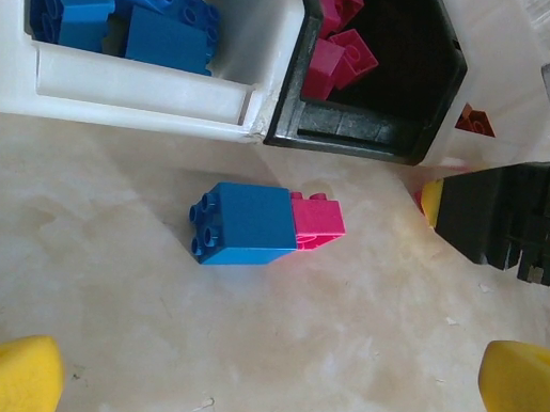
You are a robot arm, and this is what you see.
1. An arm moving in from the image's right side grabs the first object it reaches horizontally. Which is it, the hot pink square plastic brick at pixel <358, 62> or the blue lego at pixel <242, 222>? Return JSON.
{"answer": "the hot pink square plastic brick"}
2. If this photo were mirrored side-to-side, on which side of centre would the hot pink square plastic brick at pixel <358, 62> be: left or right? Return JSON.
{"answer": "left"}
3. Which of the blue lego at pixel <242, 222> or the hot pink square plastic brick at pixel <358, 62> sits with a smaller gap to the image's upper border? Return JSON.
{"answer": "the hot pink square plastic brick"}
